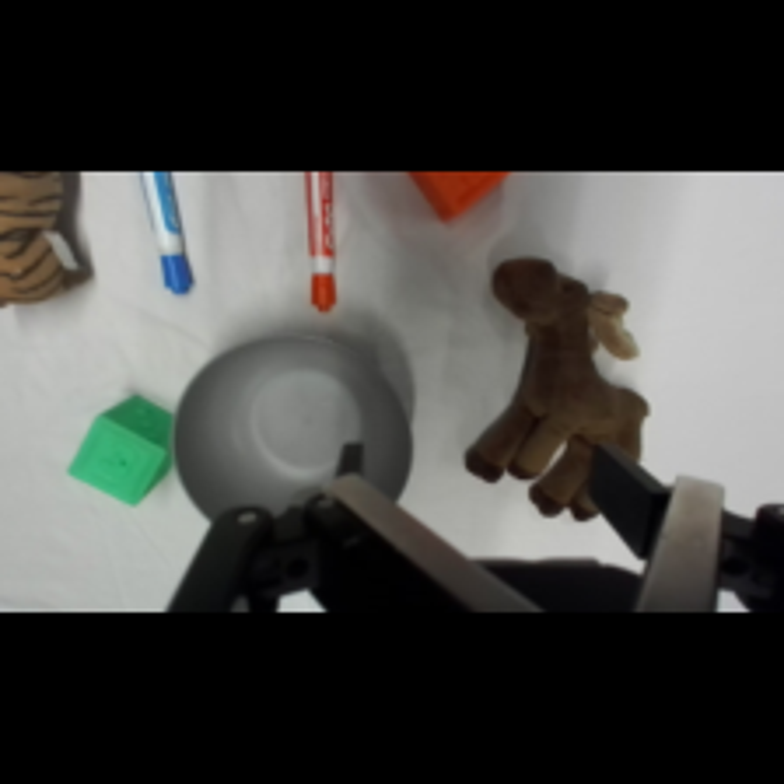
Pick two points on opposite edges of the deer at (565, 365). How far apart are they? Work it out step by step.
Actual span: about 18.5 cm
Edge pixels: (545, 512), (578, 280)
Span in the image = sqrt((578 - 545)^2 + (512 - 280)^2) = 234 px
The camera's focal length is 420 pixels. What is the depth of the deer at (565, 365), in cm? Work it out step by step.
Depth = focal length * actual span / span in the image = 420 * 18.5 / 234 = 33.2 cm
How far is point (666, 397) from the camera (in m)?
0.366
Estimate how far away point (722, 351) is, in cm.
35.6
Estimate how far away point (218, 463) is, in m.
0.341
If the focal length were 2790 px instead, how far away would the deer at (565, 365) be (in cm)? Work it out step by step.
Depth = focal length * actual span / span in the image = 2790 * 18.5 / 234 = 220.6 cm
